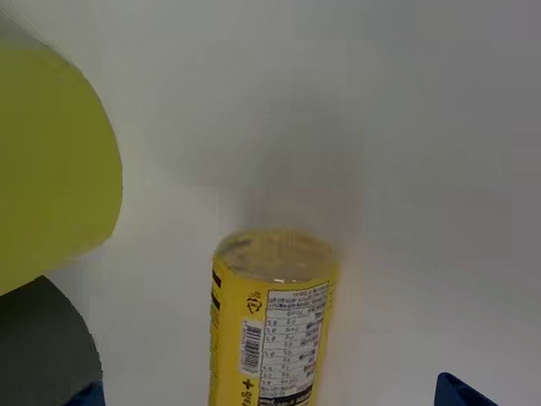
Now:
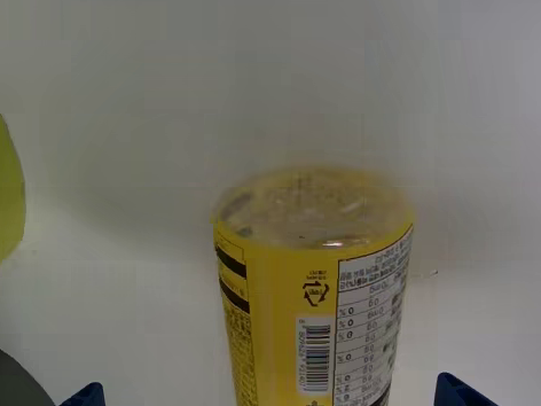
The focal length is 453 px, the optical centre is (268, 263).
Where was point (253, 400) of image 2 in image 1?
[215, 372]
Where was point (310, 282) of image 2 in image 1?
[251, 298]
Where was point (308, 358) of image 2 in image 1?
[246, 347]
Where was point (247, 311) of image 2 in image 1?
[218, 309]
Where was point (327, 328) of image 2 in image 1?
[259, 330]
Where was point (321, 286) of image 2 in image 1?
[257, 302]
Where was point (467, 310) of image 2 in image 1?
[384, 357]
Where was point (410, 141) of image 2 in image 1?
[356, 230]
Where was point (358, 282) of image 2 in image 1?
[280, 306]
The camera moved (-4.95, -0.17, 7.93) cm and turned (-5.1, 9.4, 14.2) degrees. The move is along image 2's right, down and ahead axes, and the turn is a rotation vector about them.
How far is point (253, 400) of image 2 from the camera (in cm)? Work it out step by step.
Same point in image 1: (215, 372)
Lens distortion: small
Corrected for the turn = (215, 372) rotated by (5.1, -9.4, -14.2) degrees = (164, 352)
Shift in x = 164 - 253 = -89 px
Pixels from centre = 164 - 268 = -104 px
Depth = (focal length · move right - pixels from centre · move ahead) / shift = (453 · (-4.95) - (-104) · 7.93) / (-89) = (-2242.35 - (-824.72)) / (-89) = -1417.63 / (-89) = 15.9 cm
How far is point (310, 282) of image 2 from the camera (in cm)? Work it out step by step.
Same point in image 1: (251, 298)
Lens distortion: small
Corrected for the turn = (251, 298) rotated by (5.1, -9.4, -14.2) degrees = (181, 271)
Shift in x = 181 - 310 = -129 px
Pixels from centre = 181 - 268 = -87 px
Depth = (focal length · move right - pixels from centre · move ahead) / shift = (453 · (-4.95) - (-87) · 7.93) / (-129) = (-2242.35 - (-689.91)) / (-129) = -1552.44 / (-129) = 12.0 cm
